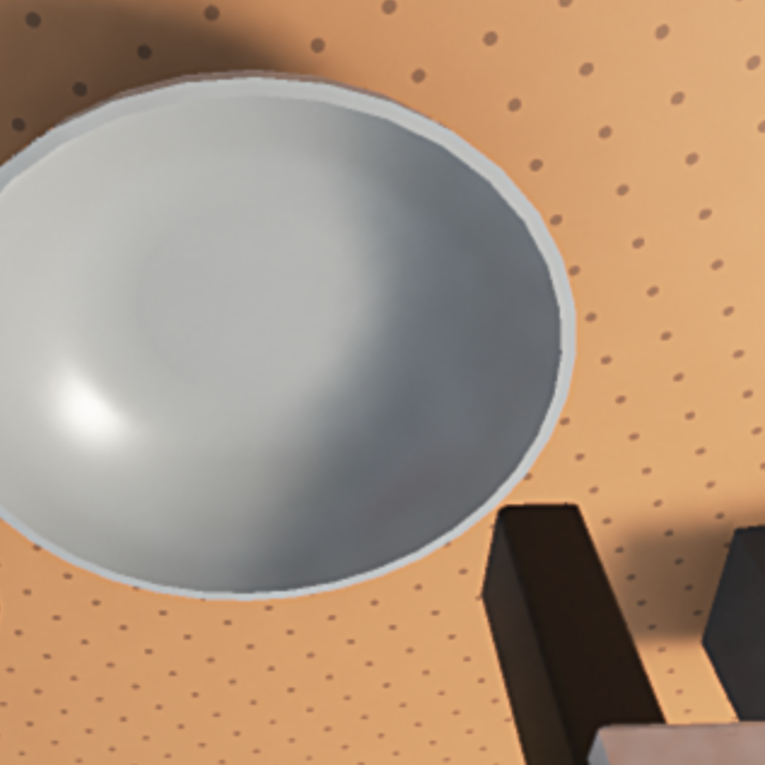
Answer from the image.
Prompt: How far is point x=380, y=331 laterally from where the fingertips are? Roughly is fine.
Response: About 0.03 m to the right, I think.

Prompt: Is point x=469, y=293 or point x=119, y=650 nearer my end effector?
Response: It would be point x=469, y=293.

Prompt: I want to know the distance between the gripper fingertips and the bowl at x=244, y=336. Roughly is fine.
Response: Distance is 0.12 m.

